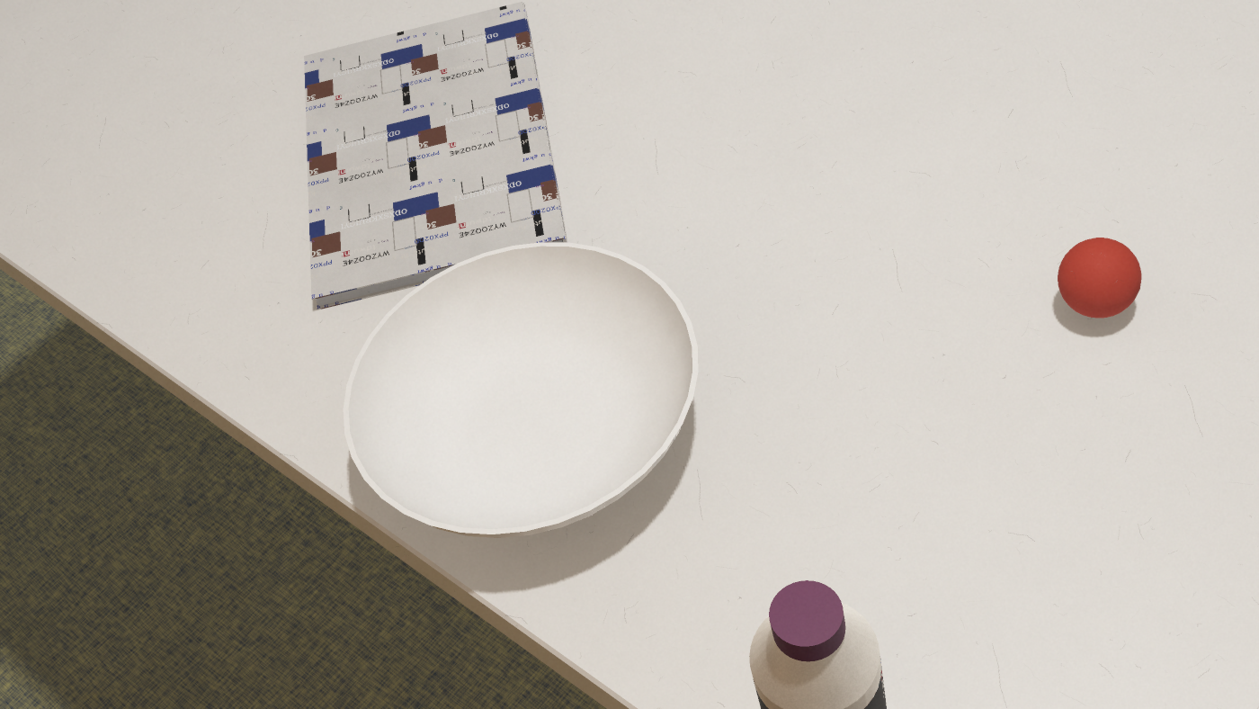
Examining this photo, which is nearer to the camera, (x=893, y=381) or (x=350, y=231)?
(x=893, y=381)

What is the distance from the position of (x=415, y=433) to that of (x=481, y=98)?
269 millimetres

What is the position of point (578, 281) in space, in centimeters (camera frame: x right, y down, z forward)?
(-2.9, -4.2, 89.2)

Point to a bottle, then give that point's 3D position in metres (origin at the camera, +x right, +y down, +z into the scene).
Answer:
(816,653), at (0.075, 0.120, 0.631)

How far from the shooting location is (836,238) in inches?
36.02

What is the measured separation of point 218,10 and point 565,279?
0.433 meters

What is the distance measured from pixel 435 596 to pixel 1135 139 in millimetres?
971

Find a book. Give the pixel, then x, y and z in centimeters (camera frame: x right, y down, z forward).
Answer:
(425, 154), at (-13.1, -12.8, 100.8)

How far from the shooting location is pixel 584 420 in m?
0.861

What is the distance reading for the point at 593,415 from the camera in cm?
86.3

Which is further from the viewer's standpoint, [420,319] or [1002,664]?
[420,319]

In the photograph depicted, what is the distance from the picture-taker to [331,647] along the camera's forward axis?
1644 mm

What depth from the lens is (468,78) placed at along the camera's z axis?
3.433ft

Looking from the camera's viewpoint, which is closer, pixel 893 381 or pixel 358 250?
pixel 893 381

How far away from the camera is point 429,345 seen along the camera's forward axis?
891mm

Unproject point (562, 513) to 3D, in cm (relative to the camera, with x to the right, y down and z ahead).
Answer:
(-3.5, 8.2, 81.3)

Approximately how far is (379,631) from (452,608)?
0.080m

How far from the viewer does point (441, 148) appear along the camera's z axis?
3.310ft

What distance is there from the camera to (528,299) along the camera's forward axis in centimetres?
90.1
